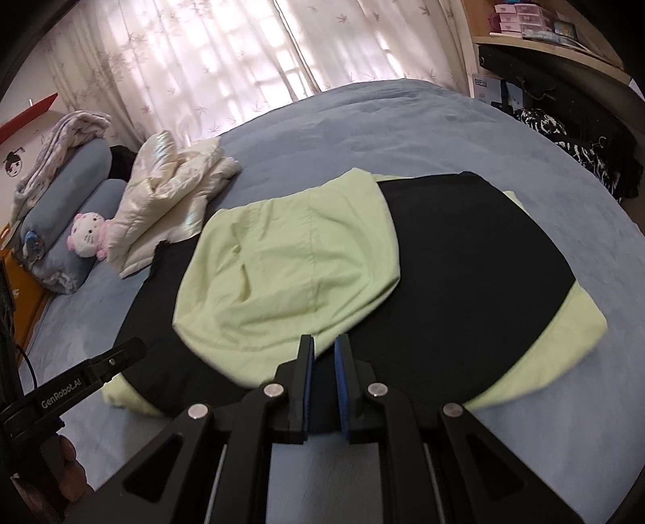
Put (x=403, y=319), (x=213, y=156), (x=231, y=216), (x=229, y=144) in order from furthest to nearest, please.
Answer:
(x=229, y=144) > (x=213, y=156) > (x=231, y=216) > (x=403, y=319)

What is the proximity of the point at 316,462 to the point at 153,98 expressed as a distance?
1679mm

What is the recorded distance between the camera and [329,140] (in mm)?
513

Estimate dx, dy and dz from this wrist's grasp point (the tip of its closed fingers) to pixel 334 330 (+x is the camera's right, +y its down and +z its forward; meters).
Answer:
(0.007, 0.004, 0.052)

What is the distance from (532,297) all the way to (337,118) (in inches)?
26.27

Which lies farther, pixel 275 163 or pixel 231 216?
pixel 275 163

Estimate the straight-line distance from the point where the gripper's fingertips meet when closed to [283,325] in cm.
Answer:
7.5

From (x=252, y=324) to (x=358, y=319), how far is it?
88 mm

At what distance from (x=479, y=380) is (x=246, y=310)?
19.0 centimetres

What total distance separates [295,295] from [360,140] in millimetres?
415

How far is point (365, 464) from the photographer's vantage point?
129 mm

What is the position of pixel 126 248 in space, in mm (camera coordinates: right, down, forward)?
(-428, -62, 408)

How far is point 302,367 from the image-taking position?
95 mm

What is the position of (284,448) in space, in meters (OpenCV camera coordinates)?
(-0.029, 0.128, 0.151)

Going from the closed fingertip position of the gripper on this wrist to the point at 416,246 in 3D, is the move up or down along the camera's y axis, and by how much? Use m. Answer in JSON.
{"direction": "up", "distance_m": 0.066}

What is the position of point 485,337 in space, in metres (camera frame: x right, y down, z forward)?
(0.118, 0.044, 0.149)

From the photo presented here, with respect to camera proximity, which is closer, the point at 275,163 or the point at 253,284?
the point at 253,284

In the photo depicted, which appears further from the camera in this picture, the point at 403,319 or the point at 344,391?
the point at 403,319

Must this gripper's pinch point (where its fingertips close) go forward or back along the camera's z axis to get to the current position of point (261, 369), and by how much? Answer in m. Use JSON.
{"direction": "forward", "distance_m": 0.038}

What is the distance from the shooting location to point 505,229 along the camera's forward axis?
0.661 feet

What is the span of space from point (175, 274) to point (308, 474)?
322 millimetres

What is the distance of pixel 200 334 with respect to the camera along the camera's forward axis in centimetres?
20.9

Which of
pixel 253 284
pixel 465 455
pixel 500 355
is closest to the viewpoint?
pixel 465 455

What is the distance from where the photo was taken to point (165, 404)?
0.19 metres

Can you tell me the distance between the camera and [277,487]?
0.13 meters

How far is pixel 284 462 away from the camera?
0.14 metres

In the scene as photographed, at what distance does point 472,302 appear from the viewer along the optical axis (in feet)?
0.56
